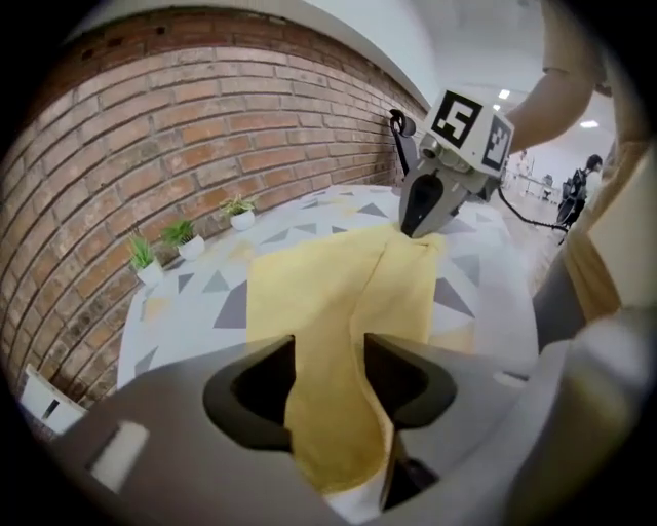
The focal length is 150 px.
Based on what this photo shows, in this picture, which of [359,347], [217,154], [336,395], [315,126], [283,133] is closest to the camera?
[336,395]

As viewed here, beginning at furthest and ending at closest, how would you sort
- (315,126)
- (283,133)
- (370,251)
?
(315,126) > (283,133) > (370,251)

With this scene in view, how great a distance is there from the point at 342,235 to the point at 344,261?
73 millimetres

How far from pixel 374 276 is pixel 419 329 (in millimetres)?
76

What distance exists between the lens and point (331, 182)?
2.024ft

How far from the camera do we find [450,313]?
0.121 m

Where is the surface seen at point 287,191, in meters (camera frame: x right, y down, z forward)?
(-0.143, -0.238, 0.489)

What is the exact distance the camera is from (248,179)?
0.381 m

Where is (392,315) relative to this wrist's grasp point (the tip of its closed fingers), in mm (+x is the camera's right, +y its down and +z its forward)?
(50, -3, 22)

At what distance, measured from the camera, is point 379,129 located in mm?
734

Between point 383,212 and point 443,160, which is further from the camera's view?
point 383,212

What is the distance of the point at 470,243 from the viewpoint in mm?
195

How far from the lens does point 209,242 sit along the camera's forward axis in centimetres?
33.7

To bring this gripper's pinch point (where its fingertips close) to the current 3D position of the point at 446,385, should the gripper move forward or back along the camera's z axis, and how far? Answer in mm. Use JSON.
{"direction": "back", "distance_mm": 74}

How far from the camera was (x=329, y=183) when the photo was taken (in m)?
0.610

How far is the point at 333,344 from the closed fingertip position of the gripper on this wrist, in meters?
0.020

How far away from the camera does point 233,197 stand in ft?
1.208

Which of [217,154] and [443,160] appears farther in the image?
[217,154]

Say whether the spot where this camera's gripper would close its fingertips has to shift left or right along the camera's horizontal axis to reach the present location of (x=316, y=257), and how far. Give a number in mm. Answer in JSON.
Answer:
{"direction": "left", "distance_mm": 28}

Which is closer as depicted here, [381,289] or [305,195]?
[381,289]

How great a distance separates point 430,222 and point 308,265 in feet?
0.577

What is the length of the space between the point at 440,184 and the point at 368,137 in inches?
30.77

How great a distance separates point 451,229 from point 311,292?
0.871 feet

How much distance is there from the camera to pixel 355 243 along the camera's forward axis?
0.782 ft

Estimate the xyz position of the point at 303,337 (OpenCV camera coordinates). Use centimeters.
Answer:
(-2.4, 6.8, 12.9)

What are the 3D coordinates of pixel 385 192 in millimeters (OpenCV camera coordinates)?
(178, -221, 456)

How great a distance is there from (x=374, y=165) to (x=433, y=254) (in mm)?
843
